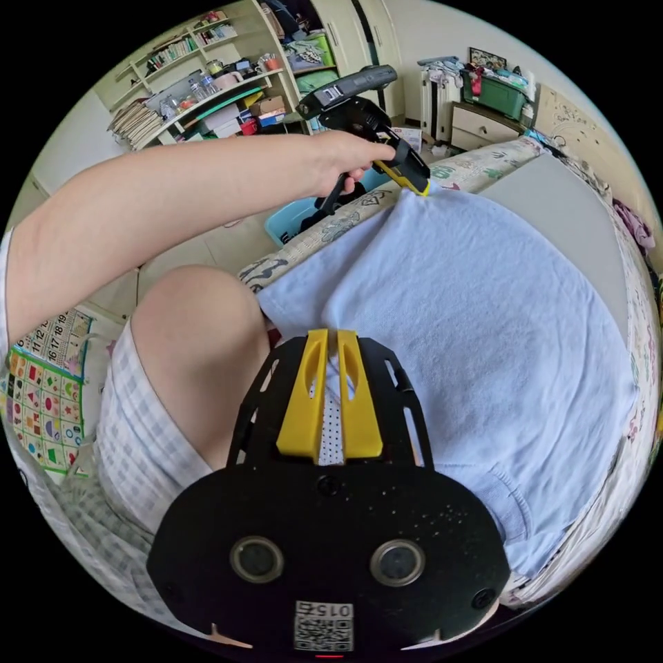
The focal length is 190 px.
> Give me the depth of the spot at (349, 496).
42 millimetres
